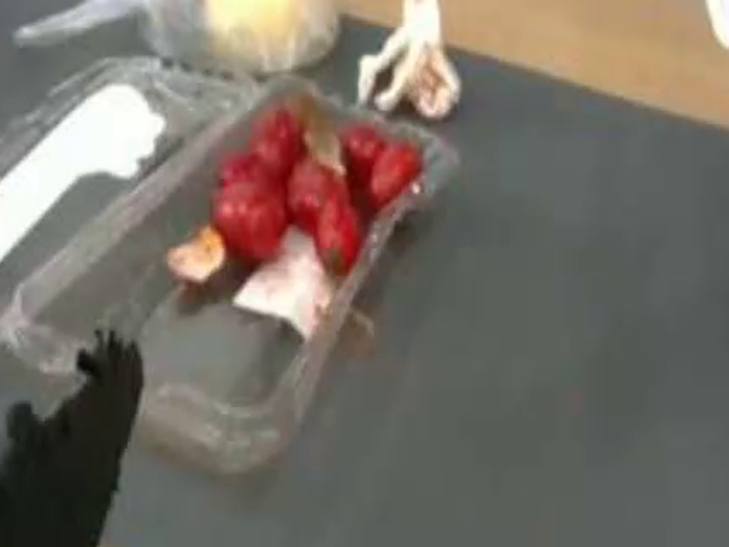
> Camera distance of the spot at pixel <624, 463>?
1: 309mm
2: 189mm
1
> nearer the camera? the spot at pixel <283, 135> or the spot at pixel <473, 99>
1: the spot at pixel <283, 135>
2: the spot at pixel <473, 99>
1
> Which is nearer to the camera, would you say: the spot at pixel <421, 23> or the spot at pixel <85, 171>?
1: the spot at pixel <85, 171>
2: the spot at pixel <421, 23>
1
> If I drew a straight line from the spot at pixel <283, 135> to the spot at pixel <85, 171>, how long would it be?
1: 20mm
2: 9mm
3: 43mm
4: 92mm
4
